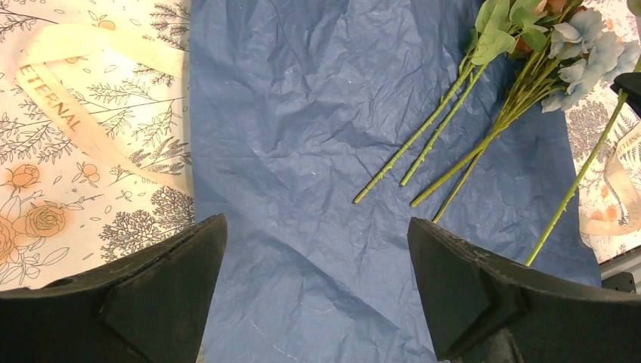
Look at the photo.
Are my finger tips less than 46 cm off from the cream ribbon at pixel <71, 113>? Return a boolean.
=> true
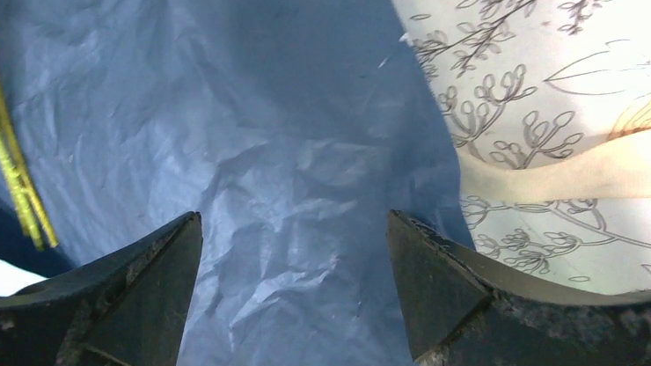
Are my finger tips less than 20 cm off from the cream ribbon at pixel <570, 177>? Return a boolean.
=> true
